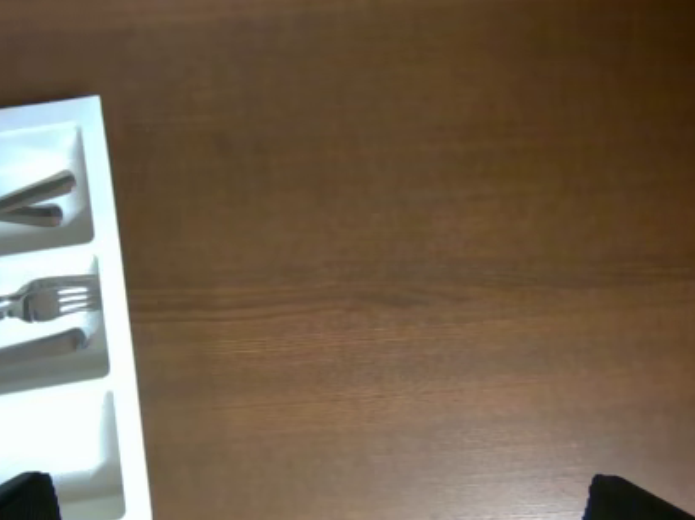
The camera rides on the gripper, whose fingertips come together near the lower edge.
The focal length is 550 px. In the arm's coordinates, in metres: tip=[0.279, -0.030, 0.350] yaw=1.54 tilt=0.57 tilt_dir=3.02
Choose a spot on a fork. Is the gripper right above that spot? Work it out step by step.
Fork: pixel (39, 304)
Where the gripper would land: (291, 405)
Error right in the image ≈ -0.206 m
Error up in the image ≈ 0.080 m
Image right, in the arm's axes = (cos(yaw), sin(yaw)) = (cos(1.54), sin(1.54)) = (0.031, 1.000)
Image up, in the arm's axes = (-sin(yaw), cos(yaw)) = (-1.000, 0.031)
Move = error right × image right + error up × image up = -0.206 × (0.031, 1.000) + 0.080 × (-1.000, 0.031) = (-0.086, -0.204) m
New position = tip + move = (0.279, -0.030) + (-0.086, -0.204) = (0.193, -0.234) m
Length of the move = √((-0.086)² + (-0.204)²) = 0.221 m
Lined up (within 0.02 m)? 0.221 ≥ 0.02, so no
